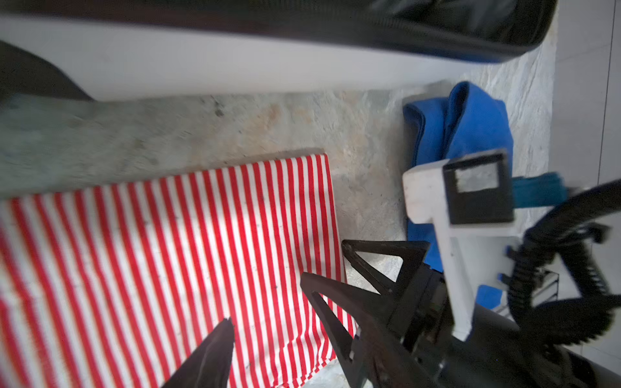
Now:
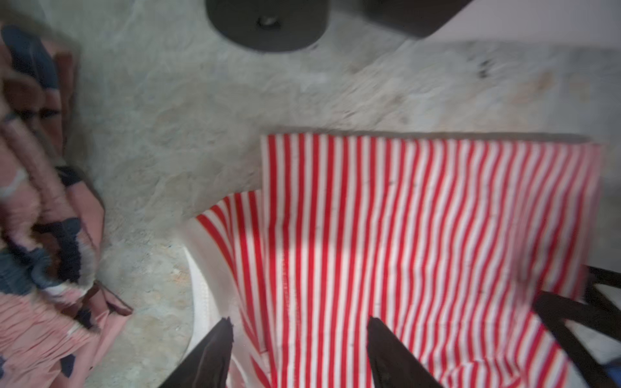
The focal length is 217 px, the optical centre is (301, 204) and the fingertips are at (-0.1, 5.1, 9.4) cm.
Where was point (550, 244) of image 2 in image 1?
[314, 233]
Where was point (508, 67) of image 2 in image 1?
[240, 105]
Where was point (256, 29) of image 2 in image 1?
out of view
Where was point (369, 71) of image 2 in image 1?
[96, 123]
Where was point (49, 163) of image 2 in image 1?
out of view
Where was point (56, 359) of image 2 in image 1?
out of view
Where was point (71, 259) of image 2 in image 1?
out of view
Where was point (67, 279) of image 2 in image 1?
out of view
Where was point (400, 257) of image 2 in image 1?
[187, 284]
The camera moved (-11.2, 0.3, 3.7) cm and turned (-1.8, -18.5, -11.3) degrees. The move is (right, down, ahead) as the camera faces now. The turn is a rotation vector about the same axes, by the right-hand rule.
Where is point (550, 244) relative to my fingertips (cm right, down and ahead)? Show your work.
In image 1: (314, 233)
Lens distortion: small
Corrected for the turn = (314, 233) rotated by (1.8, 18.5, 11.3) degrees = (382, 237)
Disparity in x = 382 − 550 = -168 px
Pixels from centre = 382 − 301 = 81 px
Depth = (focal length × move right − pixels from centre × move ahead) ÷ disparity = (217 × (-11.2) − 81 × 3.7) ÷ (-168) = (-2430.4 − 299.7) ÷ (-168) = -2730.1 ÷ (-168) = 16.3 cm
Right of the camera ≈ 18.7 cm
Down from the camera ≈ 2.8 cm
From the fingertips = (right, down, depth) − fingertips = (18.7, 2.8, 16.3) − (-0.1, 5.1, 9.4) = (18.8, -2.3, 6.9) cm
If I closed now, would that point be between the fingertips? no
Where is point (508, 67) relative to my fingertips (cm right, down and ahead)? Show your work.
In image 1: (240, 105)
Lens distortion: small
Corrected for the turn = (240, 105) rotated by (1.8, 18.5, 11.3) degrees = (332, 96)
Disparity in x = 332 − 508 = -176 px
Pixels from centre = 332 − 301 = 31 px
Depth = (focal length × move right − pixels from centre × move ahead) ÷ disparity = (217 × (-11.2) − 31 × 3.7) ÷ (-176) = (-2430.4 − 114.7) ÷ (-176) = -2545.1 ÷ (-176) = 14.5 cm
Right of the camera ≈ 13.9 cm
Down from the camera ≈ -8.6 cm
From the fingertips = (right, down, depth) − fingertips = (13.9, -8.6, 14.5) − (-0.1, 5.1, 9.4) = (14.0, -13.7, 5.1) cm
If I closed now, would that point be between the fingertips? no
